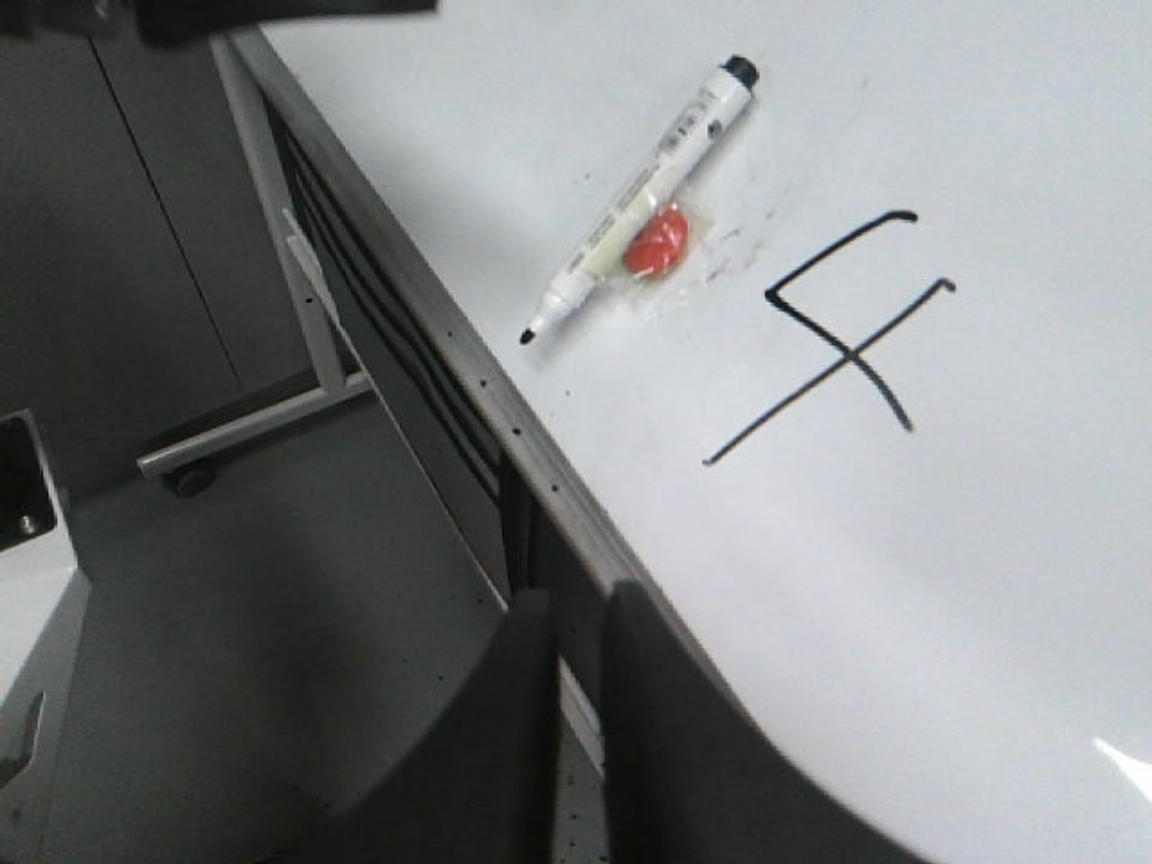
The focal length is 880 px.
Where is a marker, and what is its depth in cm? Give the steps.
Pixel: (726, 94)
Endpoints: (524, 343), (751, 63)
Span in the image = √((751 − 524)² + (343 − 63)²) = 360 px
Physical span ≈ 12.9 cm
Depth = focal length × physical span ÷ span in the image = 880 × 12.9 ÷ 360 = 31.5 cm
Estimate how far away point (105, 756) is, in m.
1.169
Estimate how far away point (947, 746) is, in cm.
25.2
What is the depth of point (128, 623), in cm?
126.6
